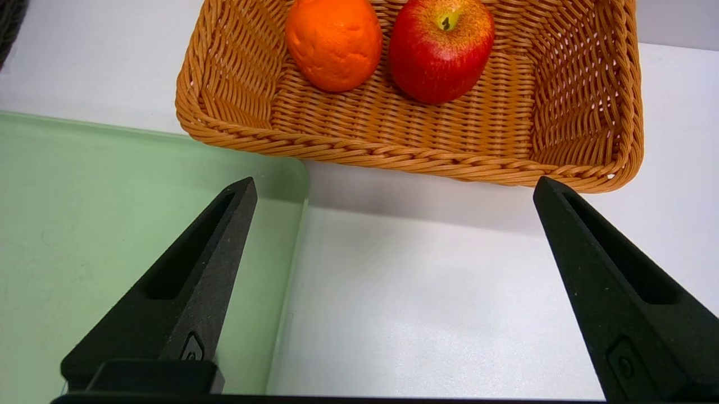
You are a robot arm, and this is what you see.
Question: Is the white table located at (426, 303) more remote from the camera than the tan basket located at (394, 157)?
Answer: yes

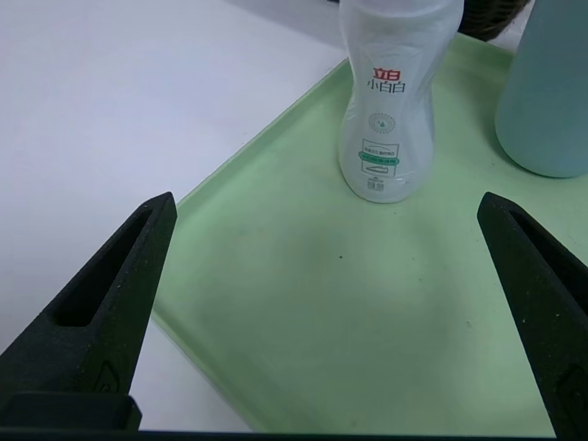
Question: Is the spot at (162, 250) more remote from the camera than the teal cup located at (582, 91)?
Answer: no

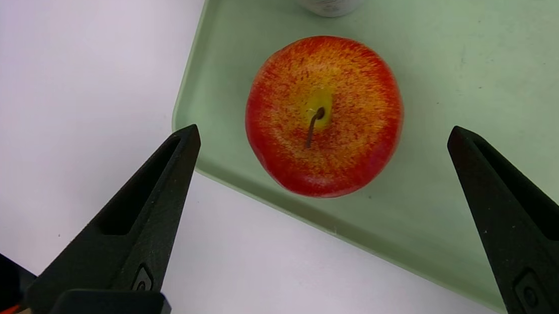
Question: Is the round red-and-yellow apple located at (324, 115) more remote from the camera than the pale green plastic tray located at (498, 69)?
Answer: no

